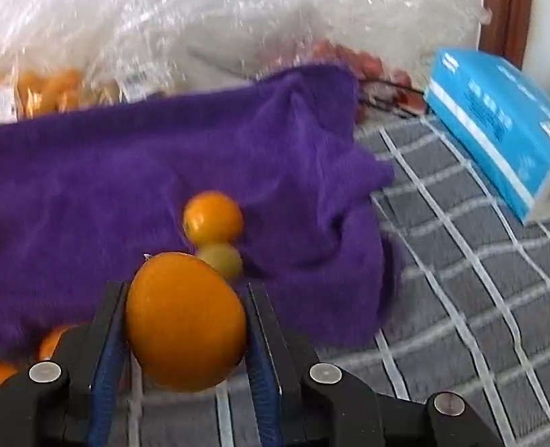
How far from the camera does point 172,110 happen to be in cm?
33.0

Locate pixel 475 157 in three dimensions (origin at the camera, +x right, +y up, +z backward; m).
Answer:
(0.161, 0.048, -0.303)

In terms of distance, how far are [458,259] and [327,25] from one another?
0.28 metres

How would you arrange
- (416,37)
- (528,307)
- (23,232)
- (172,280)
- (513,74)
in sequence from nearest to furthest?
(172,280)
(528,307)
(23,232)
(513,74)
(416,37)

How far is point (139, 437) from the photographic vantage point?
0.557 ft

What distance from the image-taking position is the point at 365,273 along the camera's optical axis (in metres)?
0.20

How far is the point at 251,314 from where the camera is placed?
10.8 cm

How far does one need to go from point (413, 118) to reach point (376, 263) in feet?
0.64

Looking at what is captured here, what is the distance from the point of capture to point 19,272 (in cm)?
23.0

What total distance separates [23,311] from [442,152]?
1.002 ft

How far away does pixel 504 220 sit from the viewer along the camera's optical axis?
0.849 feet

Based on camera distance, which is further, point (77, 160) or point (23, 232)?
point (77, 160)

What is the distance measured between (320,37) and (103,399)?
1.298ft

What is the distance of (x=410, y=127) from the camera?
0.34 meters

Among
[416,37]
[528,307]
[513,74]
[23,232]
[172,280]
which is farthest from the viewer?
[416,37]

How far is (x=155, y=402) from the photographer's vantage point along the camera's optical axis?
184mm

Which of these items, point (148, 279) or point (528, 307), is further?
point (528, 307)

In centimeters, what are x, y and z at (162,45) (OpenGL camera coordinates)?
(-9.4, 15.7, -33.4)

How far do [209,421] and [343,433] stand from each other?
0.13m

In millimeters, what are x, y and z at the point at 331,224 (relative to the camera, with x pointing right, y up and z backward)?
(33, -1, -239)

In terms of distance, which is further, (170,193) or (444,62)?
(444,62)

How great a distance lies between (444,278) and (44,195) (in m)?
0.29

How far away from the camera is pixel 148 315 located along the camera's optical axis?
101mm
